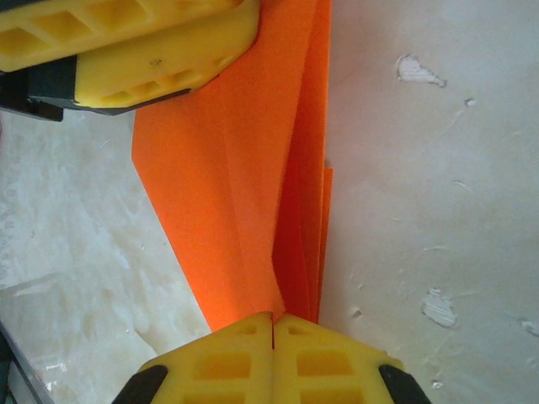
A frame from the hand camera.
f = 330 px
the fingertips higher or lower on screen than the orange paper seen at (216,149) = lower
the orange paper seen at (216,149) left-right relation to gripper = left
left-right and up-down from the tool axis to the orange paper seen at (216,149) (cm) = left by 2; up by 4
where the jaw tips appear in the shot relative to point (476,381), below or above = above
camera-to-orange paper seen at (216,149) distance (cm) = 12
